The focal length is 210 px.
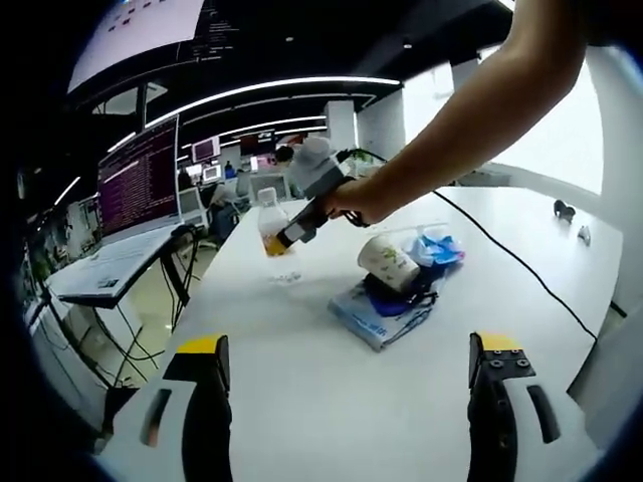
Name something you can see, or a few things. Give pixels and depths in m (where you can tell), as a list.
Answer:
- white table (301,401): 0.186 m
- flat blue packet (377,313): 0.303 m
- tipped paper cup (387,263): 0.316 m
- bottle (269,216): 0.342 m
- black cable (526,267)

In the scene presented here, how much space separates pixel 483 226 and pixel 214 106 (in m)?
5.679

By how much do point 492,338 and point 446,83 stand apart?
407.8 centimetres

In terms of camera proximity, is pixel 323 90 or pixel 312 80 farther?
pixel 323 90

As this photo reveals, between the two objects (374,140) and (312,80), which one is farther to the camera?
(374,140)

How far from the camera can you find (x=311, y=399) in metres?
0.189

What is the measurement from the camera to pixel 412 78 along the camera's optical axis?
3242 millimetres

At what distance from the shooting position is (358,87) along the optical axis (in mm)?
4231

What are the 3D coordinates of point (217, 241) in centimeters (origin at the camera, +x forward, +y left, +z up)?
(251.5, 167.3, 9.0)

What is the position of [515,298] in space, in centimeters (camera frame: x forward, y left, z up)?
(28.2, -31.4, -9.1)

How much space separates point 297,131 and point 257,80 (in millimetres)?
2469

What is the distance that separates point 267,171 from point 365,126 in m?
5.053

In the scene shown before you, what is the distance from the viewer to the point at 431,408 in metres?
0.161

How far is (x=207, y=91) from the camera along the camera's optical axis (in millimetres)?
2693

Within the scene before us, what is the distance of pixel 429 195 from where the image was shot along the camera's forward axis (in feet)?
3.352

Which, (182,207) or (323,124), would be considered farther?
(323,124)

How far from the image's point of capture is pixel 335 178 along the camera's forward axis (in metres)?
0.274

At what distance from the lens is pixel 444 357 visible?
0.219m
